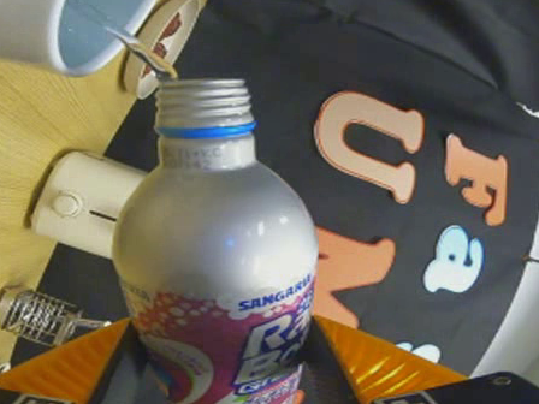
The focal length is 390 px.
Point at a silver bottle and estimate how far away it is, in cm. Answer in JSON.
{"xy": [217, 230], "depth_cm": 9.9}
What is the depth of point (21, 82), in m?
0.232
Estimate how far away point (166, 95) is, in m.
0.103
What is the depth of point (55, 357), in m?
0.105
